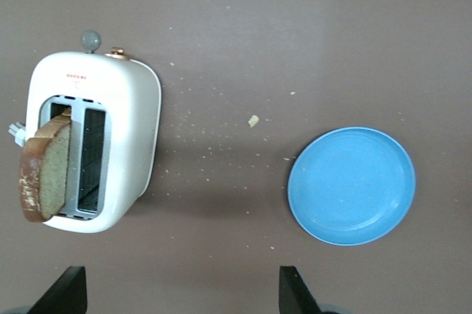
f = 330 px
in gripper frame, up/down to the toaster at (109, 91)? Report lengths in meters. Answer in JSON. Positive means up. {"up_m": 0.110}
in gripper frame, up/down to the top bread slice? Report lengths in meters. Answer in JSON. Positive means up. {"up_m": 0.043}
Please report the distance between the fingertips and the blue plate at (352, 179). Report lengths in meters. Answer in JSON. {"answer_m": 0.447}
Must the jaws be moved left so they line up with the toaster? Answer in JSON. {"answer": true}
